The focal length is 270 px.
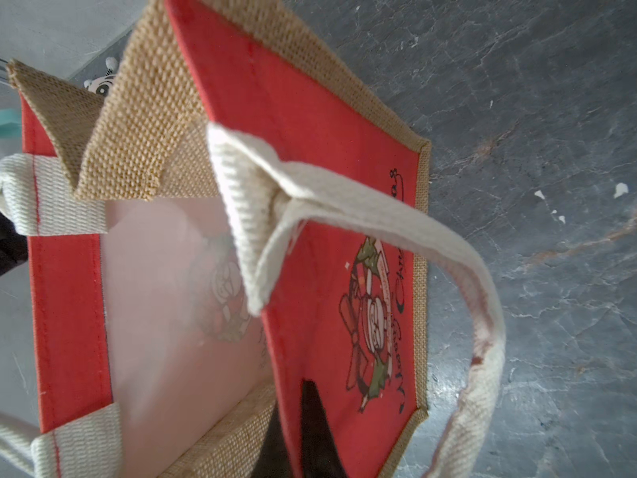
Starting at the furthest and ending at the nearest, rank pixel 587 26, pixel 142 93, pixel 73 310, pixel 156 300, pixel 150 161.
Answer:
pixel 587 26
pixel 156 300
pixel 73 310
pixel 150 161
pixel 142 93

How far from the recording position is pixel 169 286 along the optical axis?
194 mm

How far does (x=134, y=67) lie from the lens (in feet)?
0.233

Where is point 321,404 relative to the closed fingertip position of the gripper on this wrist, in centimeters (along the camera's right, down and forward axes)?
(0.5, -0.2, -1.1)

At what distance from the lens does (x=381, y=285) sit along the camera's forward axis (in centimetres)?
18.6

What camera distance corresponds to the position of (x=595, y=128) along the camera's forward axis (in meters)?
0.225

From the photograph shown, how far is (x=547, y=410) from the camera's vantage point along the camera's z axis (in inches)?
9.45

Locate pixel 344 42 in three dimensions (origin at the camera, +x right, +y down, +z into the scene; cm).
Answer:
(2.9, -21.2, 31.1)

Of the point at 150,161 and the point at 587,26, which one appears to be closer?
the point at 150,161

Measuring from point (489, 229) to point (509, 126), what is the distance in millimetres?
87

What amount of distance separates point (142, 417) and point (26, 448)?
0.053 m

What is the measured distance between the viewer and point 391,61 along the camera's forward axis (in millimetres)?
289

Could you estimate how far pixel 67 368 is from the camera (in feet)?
0.454

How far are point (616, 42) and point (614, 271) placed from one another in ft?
0.540

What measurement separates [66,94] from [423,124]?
0.280 m

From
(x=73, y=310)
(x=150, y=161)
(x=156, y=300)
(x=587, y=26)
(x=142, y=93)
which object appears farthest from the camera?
(x=587, y=26)

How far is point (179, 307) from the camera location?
0.199m

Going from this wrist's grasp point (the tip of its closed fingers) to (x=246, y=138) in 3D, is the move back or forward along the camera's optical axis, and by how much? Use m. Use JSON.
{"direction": "back", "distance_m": 0.031}

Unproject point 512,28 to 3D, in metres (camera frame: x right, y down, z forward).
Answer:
(0.171, -0.173, 0.247)

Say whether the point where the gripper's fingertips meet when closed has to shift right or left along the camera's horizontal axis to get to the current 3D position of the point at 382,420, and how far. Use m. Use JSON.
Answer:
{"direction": "right", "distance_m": 0.048}

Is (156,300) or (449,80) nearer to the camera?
(156,300)

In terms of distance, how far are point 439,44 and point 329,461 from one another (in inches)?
12.95

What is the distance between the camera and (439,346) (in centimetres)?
27.4

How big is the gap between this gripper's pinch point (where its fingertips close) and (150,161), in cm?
10.2

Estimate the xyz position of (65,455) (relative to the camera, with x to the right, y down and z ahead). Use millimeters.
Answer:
(-131, 105, 131)

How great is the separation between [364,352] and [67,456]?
0.542 ft

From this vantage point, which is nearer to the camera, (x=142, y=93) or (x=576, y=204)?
(x=142, y=93)
